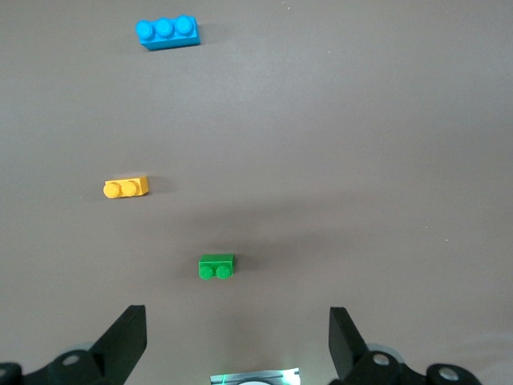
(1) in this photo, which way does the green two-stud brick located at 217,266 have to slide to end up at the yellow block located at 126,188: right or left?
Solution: left
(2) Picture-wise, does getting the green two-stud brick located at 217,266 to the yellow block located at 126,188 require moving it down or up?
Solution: up
